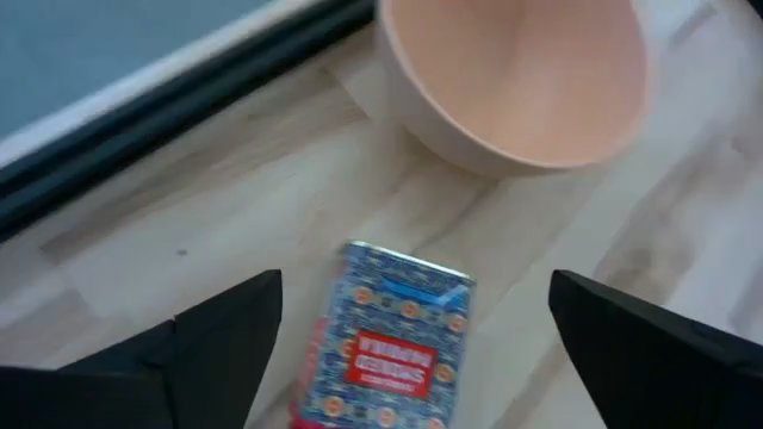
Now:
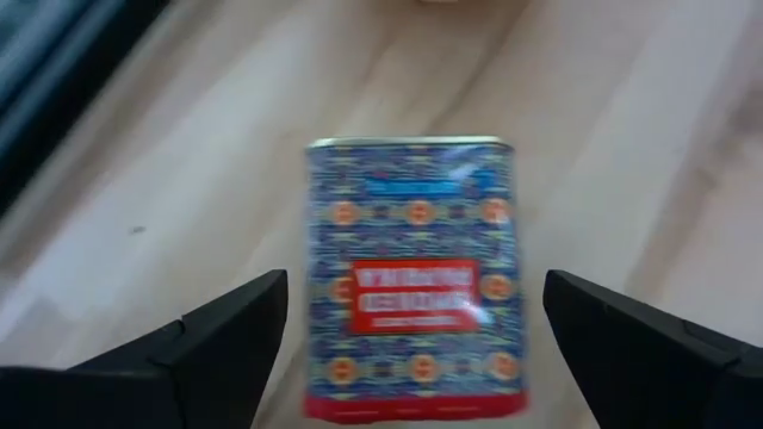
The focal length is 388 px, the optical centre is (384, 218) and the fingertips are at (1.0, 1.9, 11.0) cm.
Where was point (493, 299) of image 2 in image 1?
[440, 380]
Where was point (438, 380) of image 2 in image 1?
[393, 427]
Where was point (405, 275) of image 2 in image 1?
[390, 349]
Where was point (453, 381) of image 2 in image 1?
out of view
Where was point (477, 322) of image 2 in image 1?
[426, 393]
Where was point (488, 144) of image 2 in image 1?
[463, 279]
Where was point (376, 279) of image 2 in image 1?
[371, 346]
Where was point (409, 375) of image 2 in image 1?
[376, 420]
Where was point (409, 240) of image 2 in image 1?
[399, 326]
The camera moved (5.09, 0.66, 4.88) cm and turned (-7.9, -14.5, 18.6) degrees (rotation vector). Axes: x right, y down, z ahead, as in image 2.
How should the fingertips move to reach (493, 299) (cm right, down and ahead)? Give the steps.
Match in image 1: (440, 380)
Lens distortion: small
Corrected for the turn = (440, 380) rotated by (7.9, 14.5, -18.6) degrees = (584, 289)
Disparity in x = 584 - 493 = 91 px
Pixels from centre = 584 - 384 = 200 px
Depth = (focal length * move right - pixels from centre * move ahead) / disparity = (388 * 5.09 - 200 * 4.88) / 91 = (1974.92 - 976) / 91 = 998.92 / 91 = 11.0 cm
Right of the camera = (x - centre x) * depth / focal length = (493 - 384) * 11.0 / 388 = 3.1 cm
Down from the camera = (y - centre y) * depth / focal length = (299 - 218) * 11.0 / 388 = 2.3 cm
Offset = (right, down, depth) - fingertips = (3.1, 2.3, 11.0) - (1.0, 1.9, 11.0) = (2.1, 0.4, 0.0) cm
Is that point where the fingertips would close? maybe
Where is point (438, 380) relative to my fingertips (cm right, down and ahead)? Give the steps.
Match in image 1: (393, 427)
Lens distortion: small
Corrected for the turn = (393, 427) rotated by (7.9, 14.5, -18.6) degrees = (548, 344)
Disparity in x = 548 - 438 = 110 px
Pixels from centre = 548 - 384 = 164 px
Depth = (focal length * move right - pixels from centre * move ahead) / disparity = (388 * 5.09 - 164 * 4.88) / 110 = (1974.92 - 800.32) / 110 = 1174.6 / 110 = 10.7 cm
Right of the camera = (x - centre x) * depth / focal length = (438 - 384) * 10.7 / 388 = 1.5 cm
Down from the camera = (y - centre y) * depth / focal length = (380 - 218) * 10.7 / 388 = 4.5 cm
Offset = (right, down, depth) - fingertips = (1.5, 4.5, 10.7) - (1.0, 1.9, 11.0) = (0.5, 2.6, -0.3) cm
Is that point where the fingertips would close? no
